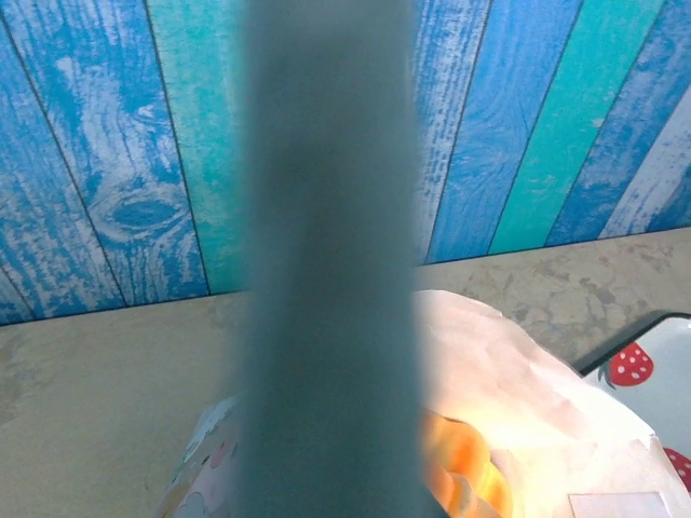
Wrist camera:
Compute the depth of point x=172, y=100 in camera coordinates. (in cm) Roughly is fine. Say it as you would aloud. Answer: thirty-six centimetres
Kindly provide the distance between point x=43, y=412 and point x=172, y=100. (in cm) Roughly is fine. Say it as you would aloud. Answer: thirty-one centimetres
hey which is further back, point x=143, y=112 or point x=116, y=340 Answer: point x=116, y=340
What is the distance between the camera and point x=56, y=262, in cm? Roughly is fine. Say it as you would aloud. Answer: forty-three centimetres
